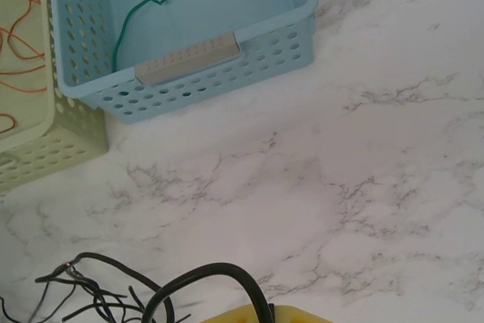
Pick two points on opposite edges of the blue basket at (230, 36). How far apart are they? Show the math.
Real size ≈ 20.9 cm
Opposite edges: (56, 43), (312, 43)
Size in pixels = 312 - 56 = 256 px
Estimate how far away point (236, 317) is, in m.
0.082
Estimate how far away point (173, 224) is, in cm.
31.9
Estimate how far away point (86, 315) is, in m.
0.314
